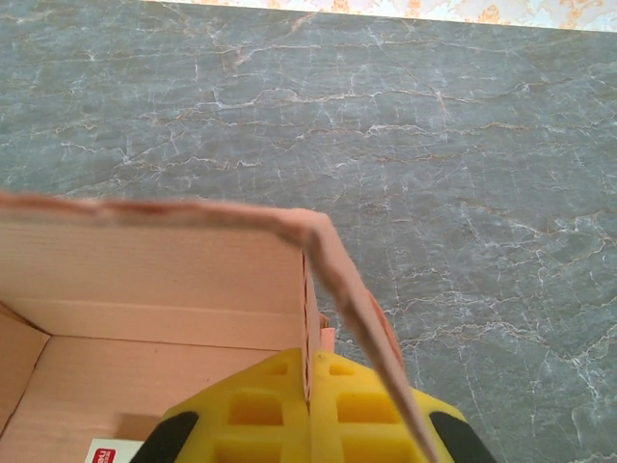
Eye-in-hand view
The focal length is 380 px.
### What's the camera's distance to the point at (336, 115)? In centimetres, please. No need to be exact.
28 cm

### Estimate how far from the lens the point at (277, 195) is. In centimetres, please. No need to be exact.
24 cm

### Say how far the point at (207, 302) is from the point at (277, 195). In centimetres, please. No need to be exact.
13 cm

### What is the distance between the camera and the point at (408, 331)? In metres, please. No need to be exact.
0.19 m

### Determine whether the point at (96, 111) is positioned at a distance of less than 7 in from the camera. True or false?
false

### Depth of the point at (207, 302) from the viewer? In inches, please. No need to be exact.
5 in

